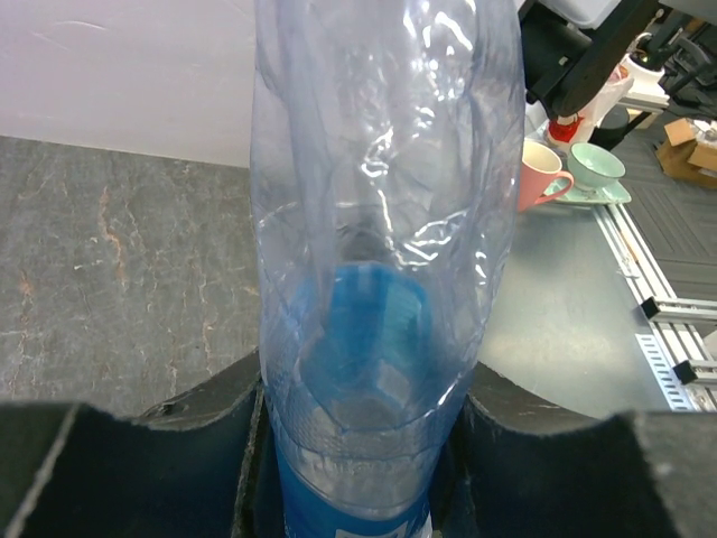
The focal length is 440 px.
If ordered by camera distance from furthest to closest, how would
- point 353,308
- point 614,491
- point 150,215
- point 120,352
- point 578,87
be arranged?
1. point 150,215
2. point 120,352
3. point 578,87
4. point 353,308
5. point 614,491

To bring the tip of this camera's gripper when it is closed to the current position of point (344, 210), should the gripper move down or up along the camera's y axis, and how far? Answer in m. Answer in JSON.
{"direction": "up", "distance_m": 0.029}

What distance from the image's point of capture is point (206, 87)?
2.156 ft

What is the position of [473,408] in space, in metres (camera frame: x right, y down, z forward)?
(0.019, 0.025, 0.079)

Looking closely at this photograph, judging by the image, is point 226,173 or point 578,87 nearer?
point 578,87

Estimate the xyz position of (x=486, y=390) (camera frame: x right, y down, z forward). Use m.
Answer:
(0.024, 0.024, 0.088)

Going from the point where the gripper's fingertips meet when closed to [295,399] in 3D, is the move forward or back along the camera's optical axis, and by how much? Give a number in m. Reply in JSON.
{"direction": "back", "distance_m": 0.068}

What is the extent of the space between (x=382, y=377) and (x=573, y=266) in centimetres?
74.7

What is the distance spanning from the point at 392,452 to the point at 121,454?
54mm

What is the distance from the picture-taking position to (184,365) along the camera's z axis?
0.496 meters

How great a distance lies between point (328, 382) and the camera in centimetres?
7.4

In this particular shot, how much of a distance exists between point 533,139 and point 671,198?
2.217 m

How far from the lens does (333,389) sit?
74 mm

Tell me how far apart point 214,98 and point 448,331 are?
27.47 inches

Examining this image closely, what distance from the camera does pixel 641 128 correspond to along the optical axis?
307.0cm

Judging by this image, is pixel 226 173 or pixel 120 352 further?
pixel 226 173

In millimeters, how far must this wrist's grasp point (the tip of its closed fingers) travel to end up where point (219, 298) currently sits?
450

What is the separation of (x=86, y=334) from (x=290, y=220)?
0.519 meters

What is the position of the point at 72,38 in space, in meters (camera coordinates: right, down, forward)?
(-0.400, -0.317, 0.594)

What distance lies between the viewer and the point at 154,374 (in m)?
0.483

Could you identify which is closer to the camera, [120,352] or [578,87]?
[578,87]

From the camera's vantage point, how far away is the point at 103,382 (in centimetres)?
46.5

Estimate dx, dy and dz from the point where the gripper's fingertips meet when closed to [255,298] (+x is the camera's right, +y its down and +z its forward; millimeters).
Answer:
(-140, 18, 422)

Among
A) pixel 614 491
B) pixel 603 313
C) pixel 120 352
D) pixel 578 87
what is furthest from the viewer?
pixel 603 313

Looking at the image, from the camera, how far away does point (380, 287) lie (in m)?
0.073

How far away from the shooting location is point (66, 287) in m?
0.524

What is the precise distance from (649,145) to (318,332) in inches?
139.97
